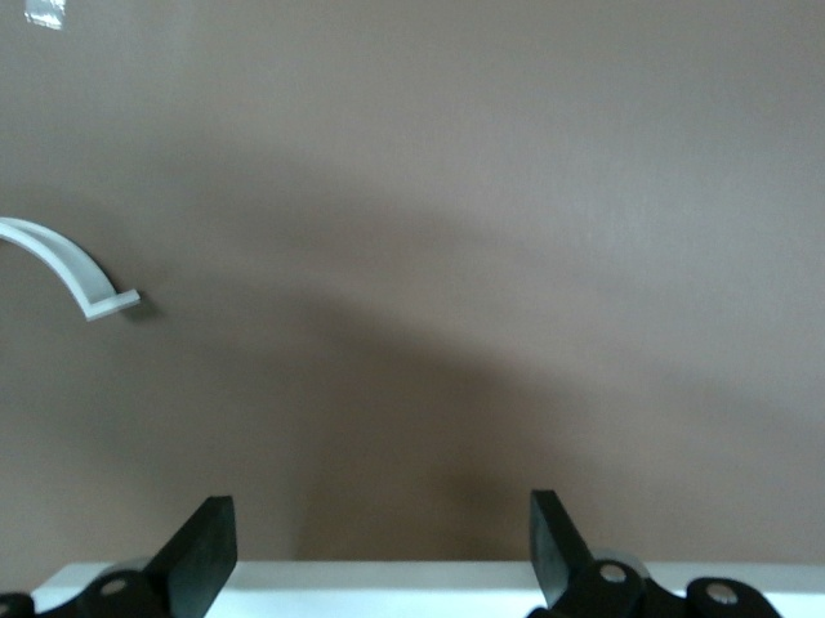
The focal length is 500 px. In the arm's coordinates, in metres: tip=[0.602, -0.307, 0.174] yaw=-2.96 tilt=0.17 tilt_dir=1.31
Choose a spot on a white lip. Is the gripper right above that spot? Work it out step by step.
White lip: at (413, 587)
Where the gripper would land: (420, 342)
Offset right in the image ≈ 0.011 m
Offset up in the image ≈ -0.020 m
Image right, in the arm's axes = (cos(yaw), sin(yaw)) = (cos(-2.96), sin(-2.96)) = (-0.984, -0.181)
Image up, in the arm's axes = (-sin(yaw), cos(yaw)) = (0.181, -0.984)
Move = offset right × image right + offset up × image up = 0.011 × (-0.984, -0.181) + (-0.020) × (0.181, -0.984) = (-0.014, 0.018) m
Goal = tip + move = (0.602, -0.307) + (-0.014, 0.018) = (0.588, -0.289) m
Distance to move = √((-0.014)² + 0.018²) = 0.023 m
Lined up (within 0.02 m)? 0.023 ≥ 0.02, so no
